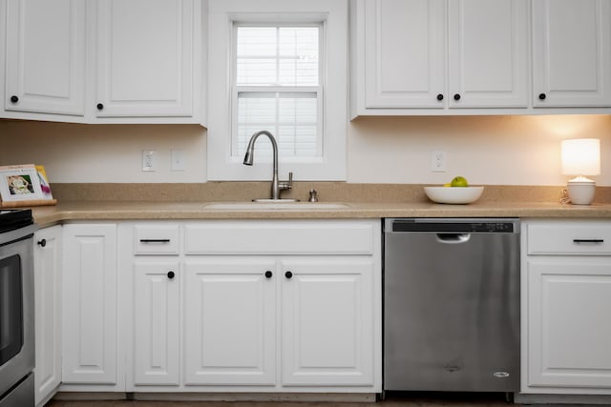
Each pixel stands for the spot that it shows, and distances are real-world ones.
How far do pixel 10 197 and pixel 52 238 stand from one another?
501 millimetres

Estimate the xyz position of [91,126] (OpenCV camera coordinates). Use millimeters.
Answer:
(-1244, -449, 2572)

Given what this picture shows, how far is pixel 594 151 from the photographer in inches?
93.6

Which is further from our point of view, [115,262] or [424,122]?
[424,122]

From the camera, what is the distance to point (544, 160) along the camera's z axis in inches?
101

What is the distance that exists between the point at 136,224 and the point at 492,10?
2.00 metres

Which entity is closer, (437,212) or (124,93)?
(437,212)

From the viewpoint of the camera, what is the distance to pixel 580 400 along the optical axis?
2.05m

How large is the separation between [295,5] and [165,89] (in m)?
0.89

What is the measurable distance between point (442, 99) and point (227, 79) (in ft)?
3.94

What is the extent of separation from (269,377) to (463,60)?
1.80 meters

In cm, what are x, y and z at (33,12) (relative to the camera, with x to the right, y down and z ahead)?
(-128, -90, 208)

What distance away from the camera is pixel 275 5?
253cm

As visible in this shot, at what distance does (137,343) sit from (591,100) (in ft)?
8.08

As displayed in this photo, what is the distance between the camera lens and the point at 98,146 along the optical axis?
8.45ft

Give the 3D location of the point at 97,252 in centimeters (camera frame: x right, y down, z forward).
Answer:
(-91, 21, 194)

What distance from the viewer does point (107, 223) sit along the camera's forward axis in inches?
76.4

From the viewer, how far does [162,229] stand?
6.39ft

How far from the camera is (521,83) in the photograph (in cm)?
223

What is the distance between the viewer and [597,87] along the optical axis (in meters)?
2.21

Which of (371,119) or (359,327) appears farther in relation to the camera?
(371,119)
